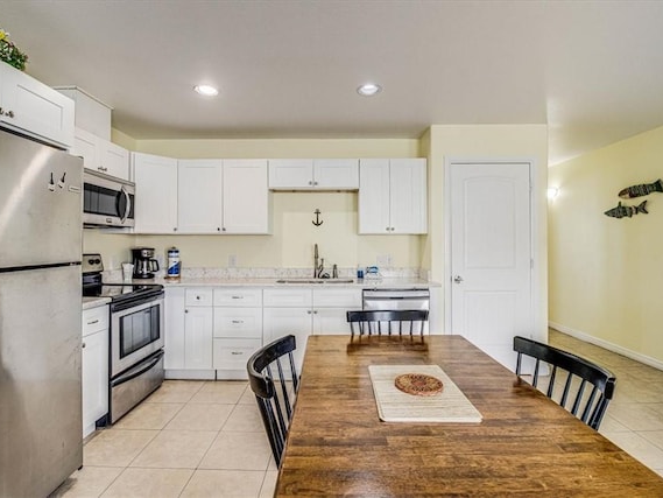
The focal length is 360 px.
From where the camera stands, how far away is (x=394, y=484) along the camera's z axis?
81cm

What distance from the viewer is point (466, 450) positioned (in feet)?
3.09

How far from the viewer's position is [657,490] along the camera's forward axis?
79 centimetres

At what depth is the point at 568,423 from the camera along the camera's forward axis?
1080mm

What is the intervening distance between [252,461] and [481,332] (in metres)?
2.48

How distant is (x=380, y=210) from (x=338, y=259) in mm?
735

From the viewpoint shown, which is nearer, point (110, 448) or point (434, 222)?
point (110, 448)

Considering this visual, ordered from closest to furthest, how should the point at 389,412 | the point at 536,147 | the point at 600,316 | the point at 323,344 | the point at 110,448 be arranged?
the point at 389,412
the point at 323,344
the point at 110,448
the point at 536,147
the point at 600,316

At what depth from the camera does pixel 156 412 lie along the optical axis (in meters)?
2.82

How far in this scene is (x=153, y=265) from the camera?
3866mm

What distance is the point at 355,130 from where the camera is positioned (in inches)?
146

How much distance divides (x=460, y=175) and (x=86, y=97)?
3.37m

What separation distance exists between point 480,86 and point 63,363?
3.25 metres

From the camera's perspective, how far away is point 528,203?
3.63 metres

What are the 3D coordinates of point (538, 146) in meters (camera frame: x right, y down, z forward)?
(2.08, -1.03, 3.62)

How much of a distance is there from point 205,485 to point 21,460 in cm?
87

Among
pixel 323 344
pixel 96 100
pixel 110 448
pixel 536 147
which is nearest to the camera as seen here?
pixel 323 344

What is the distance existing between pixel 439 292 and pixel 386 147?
5.57 ft

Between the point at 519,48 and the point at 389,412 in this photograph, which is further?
the point at 519,48

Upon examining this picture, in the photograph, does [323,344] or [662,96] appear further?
[662,96]

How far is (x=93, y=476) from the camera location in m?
2.06

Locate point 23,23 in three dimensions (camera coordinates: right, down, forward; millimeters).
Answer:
(-1680, -1228, 1963)

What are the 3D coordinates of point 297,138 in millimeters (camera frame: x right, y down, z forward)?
(-375, -1227, 4002)
